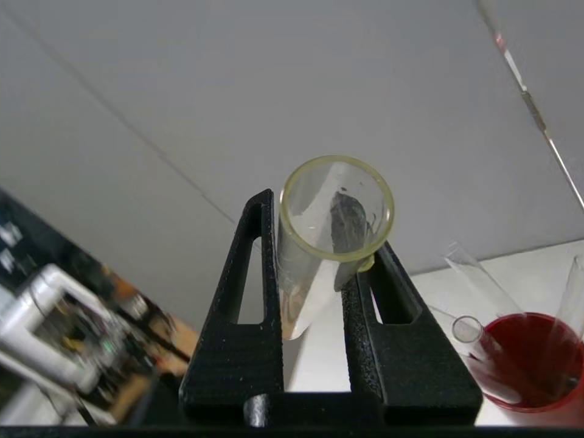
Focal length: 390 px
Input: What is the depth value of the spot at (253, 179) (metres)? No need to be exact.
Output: 0.53 metres
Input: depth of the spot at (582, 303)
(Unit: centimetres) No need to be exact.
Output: 28 centimetres
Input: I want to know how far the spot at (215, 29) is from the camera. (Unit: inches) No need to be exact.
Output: 15 inches
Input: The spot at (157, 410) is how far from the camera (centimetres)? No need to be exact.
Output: 118 centimetres
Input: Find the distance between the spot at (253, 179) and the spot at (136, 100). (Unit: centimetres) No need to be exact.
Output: 18 centimetres
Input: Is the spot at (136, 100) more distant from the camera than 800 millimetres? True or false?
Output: false
